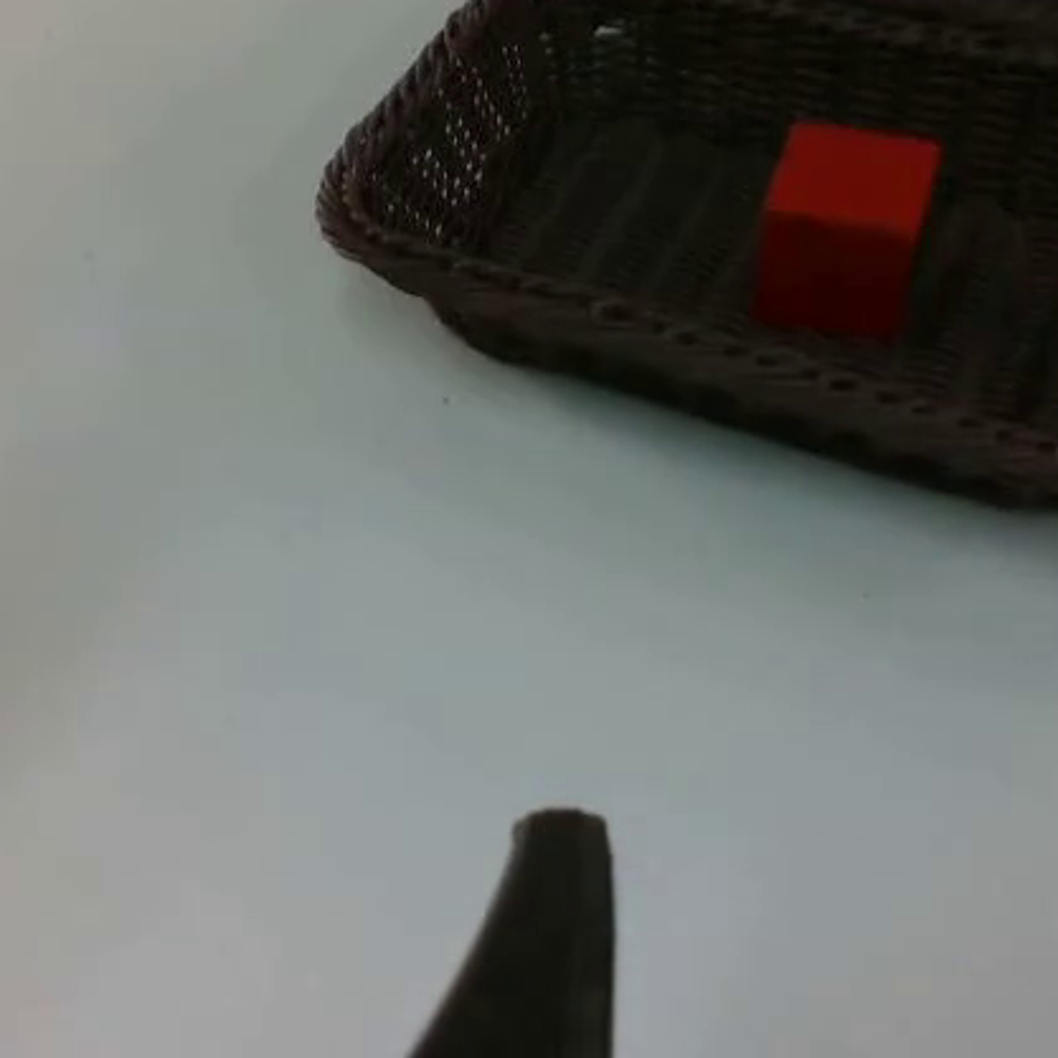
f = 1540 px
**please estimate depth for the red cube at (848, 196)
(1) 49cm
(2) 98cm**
1

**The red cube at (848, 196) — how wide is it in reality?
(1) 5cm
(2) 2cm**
1

